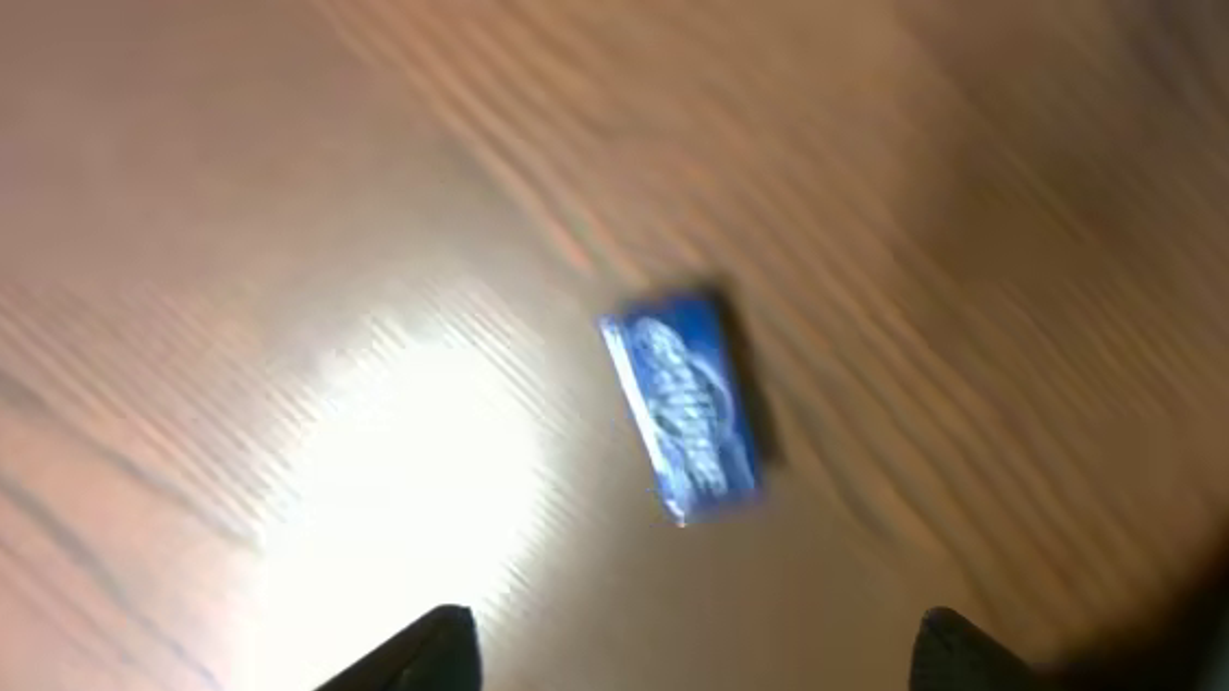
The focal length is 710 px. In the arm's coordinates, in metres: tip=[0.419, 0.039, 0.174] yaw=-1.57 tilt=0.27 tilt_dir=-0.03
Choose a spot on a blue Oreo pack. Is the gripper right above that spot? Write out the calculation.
Blue Oreo pack: pixel (667, 347)
Going straight down, the gripper lands at: (684, 400)
Error right in the picture ≈ -0.006 m
Error up in the picture ≈ 0.019 m
Picture right, in the arm's axes = (cos(yaw), sin(yaw)) = (cos(-1.57), sin(-1.57)) = (0.001, -1.000)
Picture up, in the arm's axes = (-sin(yaw), cos(yaw)) = (1.000, 0.001)
Move = error right × picture right + error up × picture up = -0.006 × (0.001, -1.000) + 0.019 × (1.000, 0.001) = (0.019, 0.006) m
Target = tip + move = (0.419, 0.039) + (0.019, 0.006) = (0.438, 0.045) m
Length of the move = √(0.019² + 0.006²) = 0.01992 m
Lined up (within 0.02 m)? 0.01992 < 0.02, so yes
